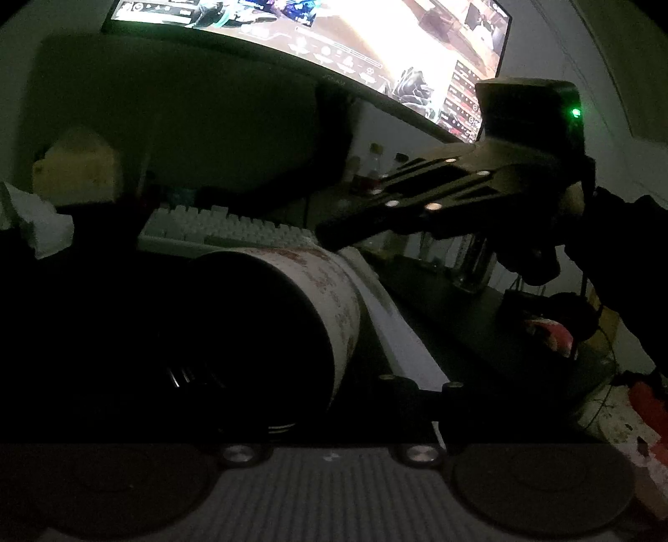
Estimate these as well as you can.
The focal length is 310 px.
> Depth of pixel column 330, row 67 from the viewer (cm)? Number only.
33.1
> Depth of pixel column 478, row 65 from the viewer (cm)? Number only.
40.1
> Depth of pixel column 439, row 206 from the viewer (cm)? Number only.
15.8
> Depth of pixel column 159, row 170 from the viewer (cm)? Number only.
50.7
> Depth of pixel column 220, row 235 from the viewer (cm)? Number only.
36.0
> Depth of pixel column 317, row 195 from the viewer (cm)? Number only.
65.7
